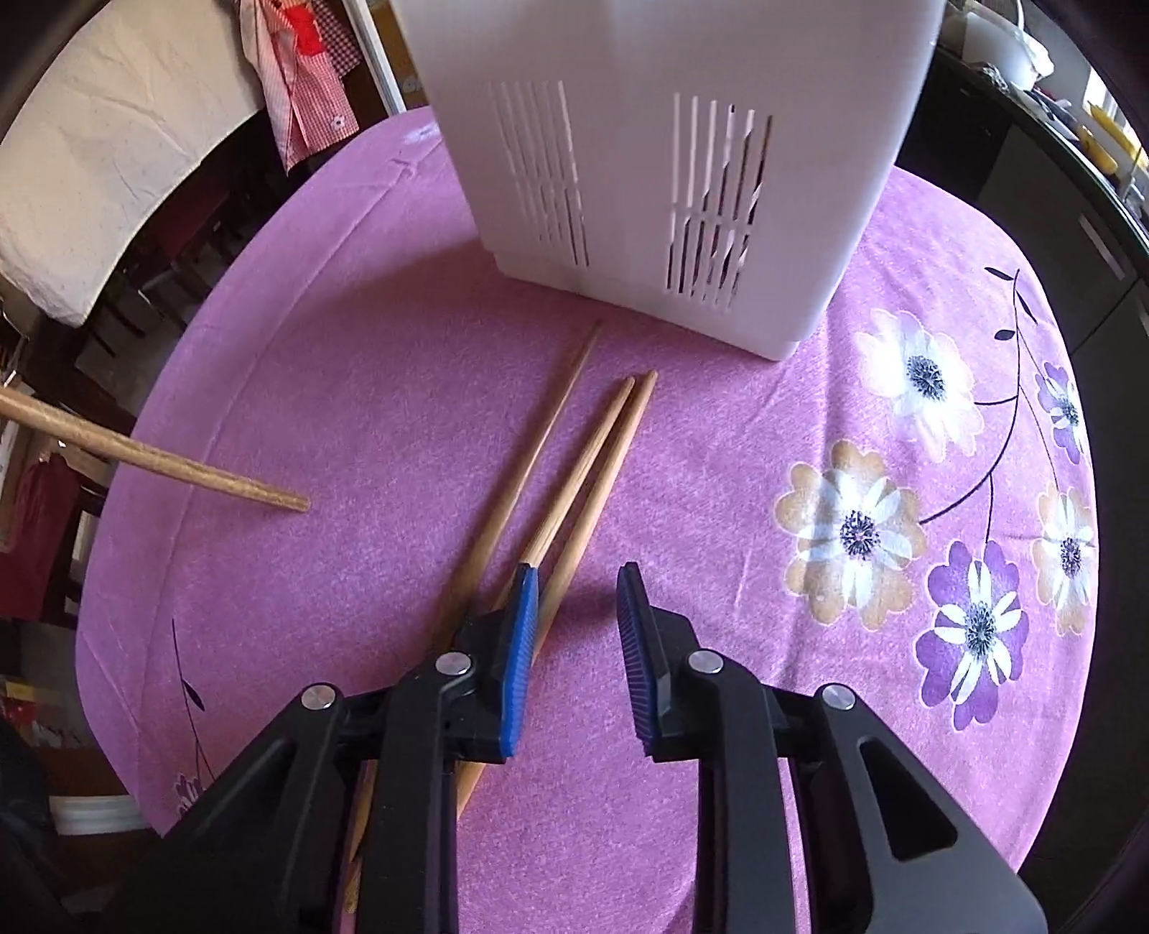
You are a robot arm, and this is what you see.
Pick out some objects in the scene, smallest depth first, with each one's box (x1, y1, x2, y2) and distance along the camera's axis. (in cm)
- wooden chopstick: [432, 322, 602, 653]; 13.4 cm
- wooden chopstick: [491, 376, 636, 610]; 13.5 cm

